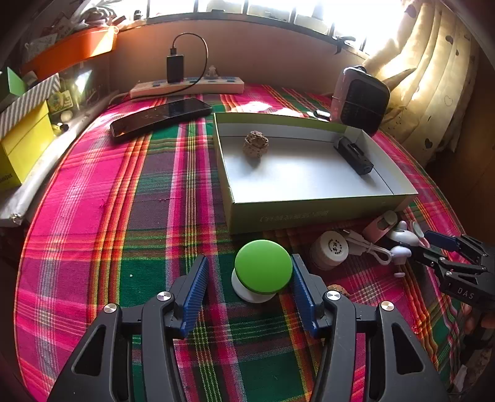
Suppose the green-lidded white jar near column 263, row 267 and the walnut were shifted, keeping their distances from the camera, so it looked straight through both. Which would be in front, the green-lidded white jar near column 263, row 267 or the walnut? The green-lidded white jar.
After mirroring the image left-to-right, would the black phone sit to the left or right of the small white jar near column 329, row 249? Right.
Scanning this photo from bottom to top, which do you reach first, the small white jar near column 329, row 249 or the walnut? The small white jar.
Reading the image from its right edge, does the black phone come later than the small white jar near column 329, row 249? Yes.
